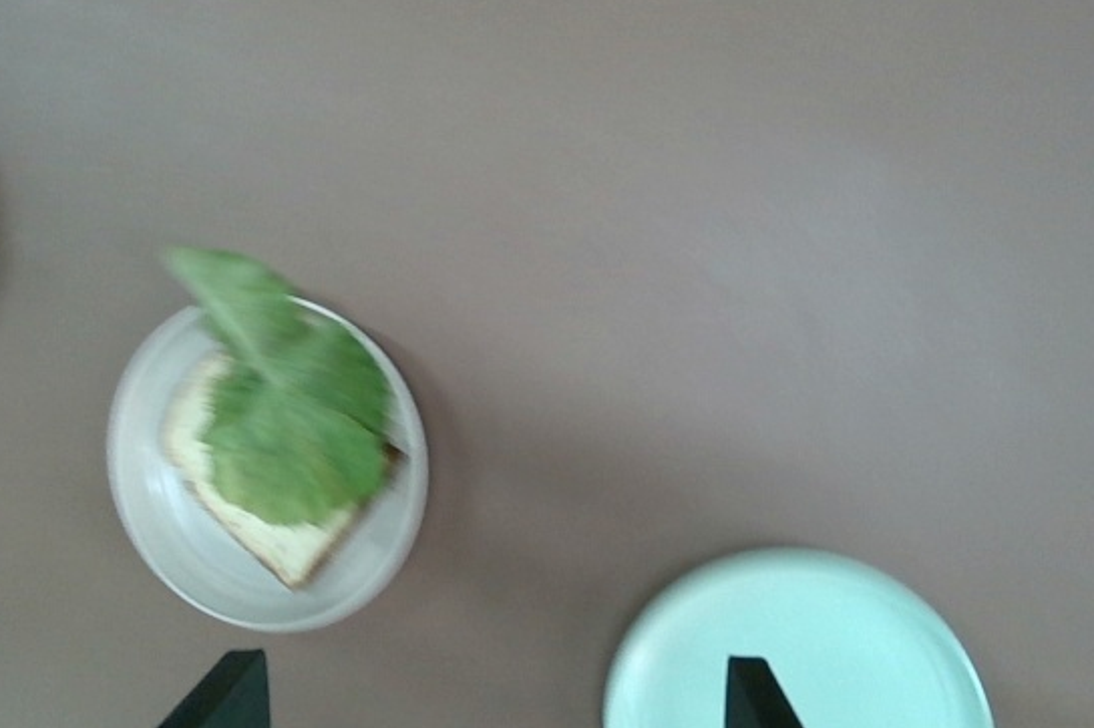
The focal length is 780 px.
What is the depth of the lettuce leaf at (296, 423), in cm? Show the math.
Real size: about 15.9 cm
Edges: (265, 267), (317, 523)
Apparent size = sqrt((317 - 265)^2 + (523 - 267)^2) = 261 px
Depth = focal length * real size / apparent size = 780 * 15.9 / 261 = 47.5 cm
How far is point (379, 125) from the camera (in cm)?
46.0
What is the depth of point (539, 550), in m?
0.454
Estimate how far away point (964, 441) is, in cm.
41.1
